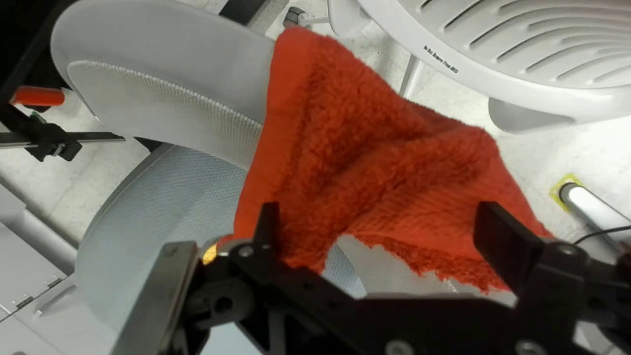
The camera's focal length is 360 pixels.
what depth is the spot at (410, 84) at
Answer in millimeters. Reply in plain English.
The spot at (410, 84) lies at roughly 907 millimetres from the camera.
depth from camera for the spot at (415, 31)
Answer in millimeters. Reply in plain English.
The spot at (415, 31) sits 468 millimetres from the camera.
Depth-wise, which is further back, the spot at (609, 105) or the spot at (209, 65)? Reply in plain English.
Checking the spot at (609, 105) against the spot at (209, 65), the farther from the camera turns out to be the spot at (609, 105).
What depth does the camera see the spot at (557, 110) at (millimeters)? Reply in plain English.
The spot at (557, 110) is at a depth of 484 millimetres.
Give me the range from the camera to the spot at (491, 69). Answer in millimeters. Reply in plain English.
From the viewpoint of this photo, the spot at (491, 69) is 449 millimetres away.
